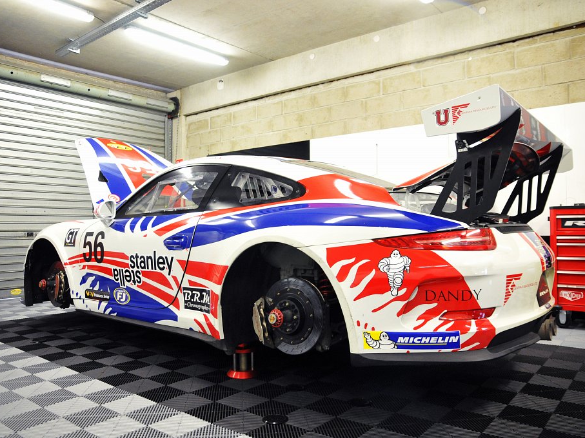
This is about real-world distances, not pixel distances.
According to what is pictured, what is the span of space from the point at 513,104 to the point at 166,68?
19.8 feet

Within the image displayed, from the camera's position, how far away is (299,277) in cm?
216

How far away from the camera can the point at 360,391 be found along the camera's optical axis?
218cm

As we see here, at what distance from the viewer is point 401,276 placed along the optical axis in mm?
1716

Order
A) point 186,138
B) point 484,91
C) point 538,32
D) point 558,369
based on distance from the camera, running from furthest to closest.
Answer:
point 186,138, point 538,32, point 558,369, point 484,91

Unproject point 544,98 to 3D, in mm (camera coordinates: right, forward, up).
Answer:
(2441, 4408, 1171)

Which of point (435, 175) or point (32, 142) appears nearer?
point (435, 175)

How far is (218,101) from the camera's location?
286 inches

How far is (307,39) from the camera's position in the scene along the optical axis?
5.72 meters

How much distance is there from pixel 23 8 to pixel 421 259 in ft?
17.4

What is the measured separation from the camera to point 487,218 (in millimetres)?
2141

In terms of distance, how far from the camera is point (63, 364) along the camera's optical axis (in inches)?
105

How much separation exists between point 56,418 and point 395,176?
420cm

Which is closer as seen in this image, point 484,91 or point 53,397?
point 484,91

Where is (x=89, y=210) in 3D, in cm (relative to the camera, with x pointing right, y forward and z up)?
(-311, 696, 12)

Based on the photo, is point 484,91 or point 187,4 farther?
point 187,4

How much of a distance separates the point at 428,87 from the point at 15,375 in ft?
15.3

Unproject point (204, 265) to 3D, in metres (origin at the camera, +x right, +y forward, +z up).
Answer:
(-0.44, 2.27, -0.23)

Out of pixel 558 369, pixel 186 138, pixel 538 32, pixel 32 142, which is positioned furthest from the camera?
pixel 186 138

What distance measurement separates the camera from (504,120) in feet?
5.87

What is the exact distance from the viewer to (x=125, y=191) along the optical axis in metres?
4.15

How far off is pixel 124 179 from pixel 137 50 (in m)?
2.78

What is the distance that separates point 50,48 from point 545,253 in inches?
255
